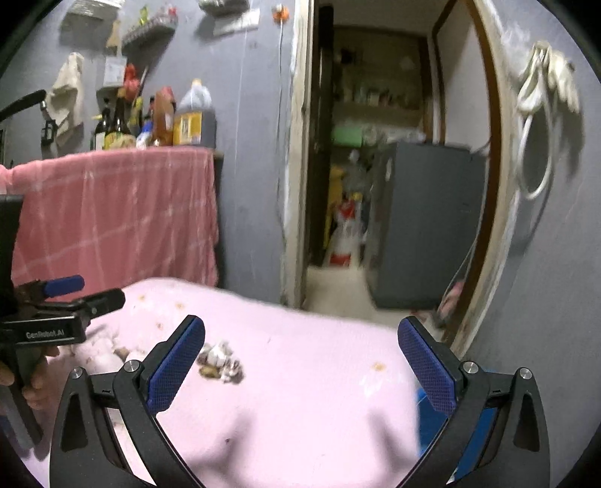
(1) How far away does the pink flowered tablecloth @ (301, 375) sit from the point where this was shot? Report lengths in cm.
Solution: 20.7 cm
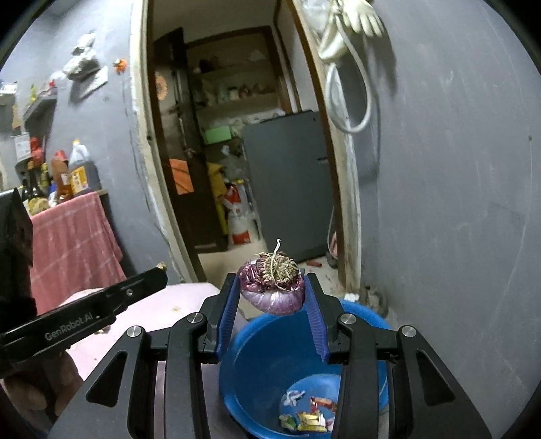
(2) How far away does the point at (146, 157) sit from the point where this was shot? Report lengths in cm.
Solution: 64.5 cm
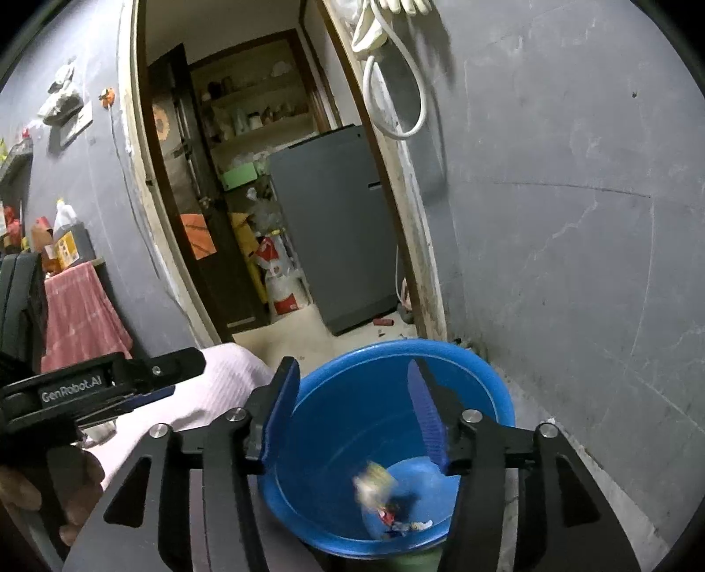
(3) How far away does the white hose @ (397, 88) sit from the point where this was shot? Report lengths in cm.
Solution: 59.1 cm
